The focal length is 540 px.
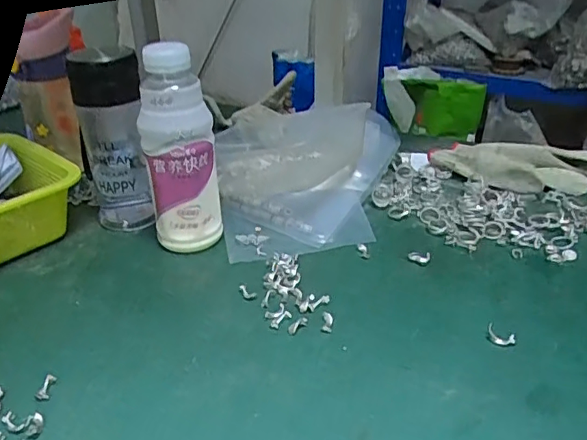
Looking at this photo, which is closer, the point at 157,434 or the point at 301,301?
the point at 157,434

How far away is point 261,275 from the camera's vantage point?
19.66 inches

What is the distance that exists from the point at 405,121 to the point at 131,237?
1.29m

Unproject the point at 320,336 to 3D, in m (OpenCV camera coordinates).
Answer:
(0.021, 0.093, 0.428)

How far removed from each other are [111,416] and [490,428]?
251 millimetres

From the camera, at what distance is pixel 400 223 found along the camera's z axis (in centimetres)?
58.3

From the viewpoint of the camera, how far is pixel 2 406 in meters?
0.37

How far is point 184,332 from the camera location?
0.44 metres

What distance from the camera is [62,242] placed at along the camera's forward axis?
55.4 cm

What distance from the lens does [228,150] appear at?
27.34 inches

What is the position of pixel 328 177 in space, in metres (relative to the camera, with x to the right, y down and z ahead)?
(0.040, -0.047, 0.609)

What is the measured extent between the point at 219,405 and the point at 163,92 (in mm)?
261

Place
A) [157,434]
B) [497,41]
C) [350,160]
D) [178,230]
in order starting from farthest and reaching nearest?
1. [497,41]
2. [350,160]
3. [178,230]
4. [157,434]

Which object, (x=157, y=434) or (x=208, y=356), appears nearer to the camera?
(x=157, y=434)

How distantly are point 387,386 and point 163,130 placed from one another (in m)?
0.28

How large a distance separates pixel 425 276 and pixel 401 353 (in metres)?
0.11

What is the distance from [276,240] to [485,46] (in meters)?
1.53

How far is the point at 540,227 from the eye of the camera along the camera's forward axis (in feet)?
1.83

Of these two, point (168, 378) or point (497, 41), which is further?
point (497, 41)

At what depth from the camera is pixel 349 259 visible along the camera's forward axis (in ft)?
1.72

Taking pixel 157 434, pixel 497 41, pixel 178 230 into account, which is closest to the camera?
pixel 157 434

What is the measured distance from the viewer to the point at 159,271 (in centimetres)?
50.7

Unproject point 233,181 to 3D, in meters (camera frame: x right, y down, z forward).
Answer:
(-0.070, -0.045, 0.628)
